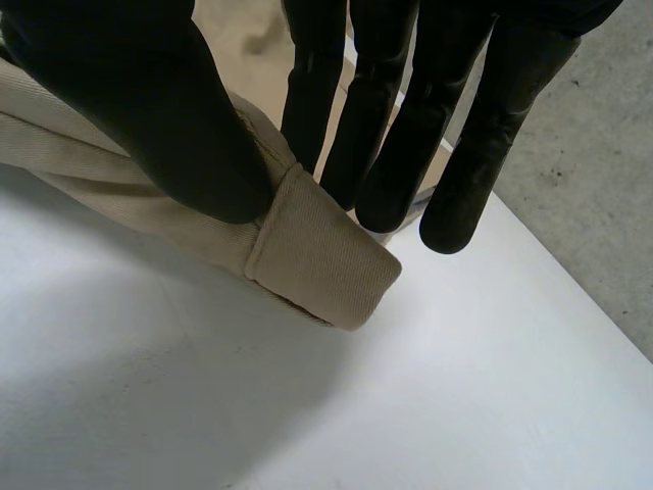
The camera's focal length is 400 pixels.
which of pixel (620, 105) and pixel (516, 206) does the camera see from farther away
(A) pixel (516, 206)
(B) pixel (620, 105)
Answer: (A) pixel (516, 206)
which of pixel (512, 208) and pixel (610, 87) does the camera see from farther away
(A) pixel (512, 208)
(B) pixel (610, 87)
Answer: (A) pixel (512, 208)
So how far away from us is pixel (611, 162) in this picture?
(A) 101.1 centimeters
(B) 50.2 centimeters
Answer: (B) 50.2 centimeters
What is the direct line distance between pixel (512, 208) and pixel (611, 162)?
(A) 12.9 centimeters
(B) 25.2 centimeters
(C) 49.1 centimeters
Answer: (A) 12.9 centimeters
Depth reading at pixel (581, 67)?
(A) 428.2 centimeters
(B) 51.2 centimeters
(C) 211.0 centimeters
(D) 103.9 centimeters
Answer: (B) 51.2 centimeters
